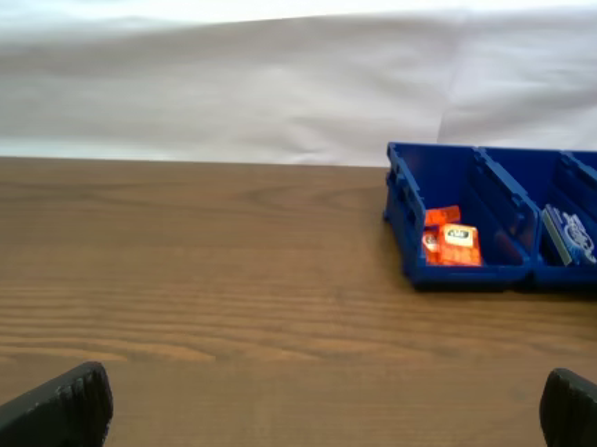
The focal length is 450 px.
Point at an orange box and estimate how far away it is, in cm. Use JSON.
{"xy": [459, 237], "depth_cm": 41.3}
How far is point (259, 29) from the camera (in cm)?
52.7
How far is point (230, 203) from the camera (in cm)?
52.1
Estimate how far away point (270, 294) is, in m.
0.39
